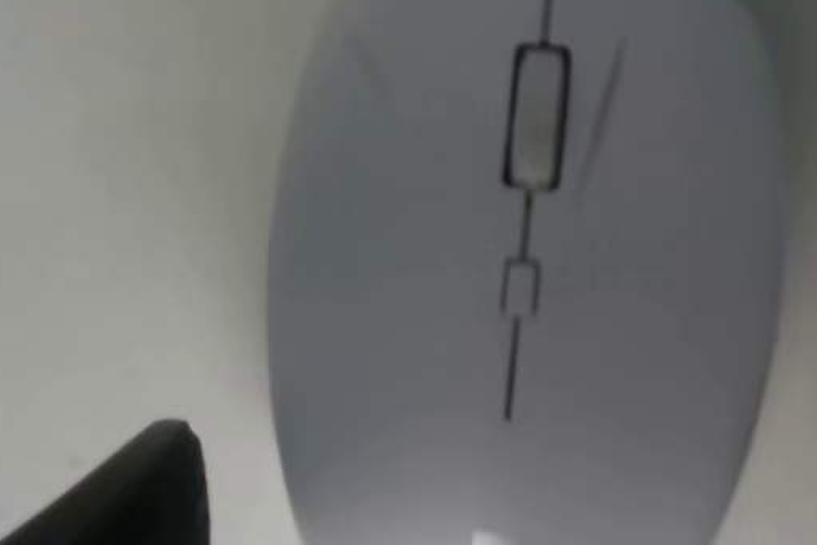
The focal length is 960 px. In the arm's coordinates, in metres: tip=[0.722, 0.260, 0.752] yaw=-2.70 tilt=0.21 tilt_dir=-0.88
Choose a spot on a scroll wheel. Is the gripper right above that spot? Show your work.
Scroll wheel: at (538, 116)
Going straight down, the gripper lands at: (507, 455)
Error right in the image ≈ 0.003 m
Error up in the image ≈ 0.044 m
Image right, in the arm's axes = (cos(yaw), sin(yaw)) = (cos(-2.70), sin(-2.70)) = (-0.904, -0.427)
Image up, in the arm's axes = (-sin(yaw), cos(yaw)) = (0.427, -0.904)
Move = error right × image right + error up × image up = 0.003 × (-0.904, -0.427) + 0.044 × (0.427, -0.904) = (0.016, -0.041) m
New position = tip + move = (0.722, 0.260) + (0.016, -0.041) = (0.738, 0.219) m
Length of the move = √(0.016² + (-0.041)²) = 0.044 m
Lined up (within 0.02 m)? 0.044 ≥ 0.02, so no
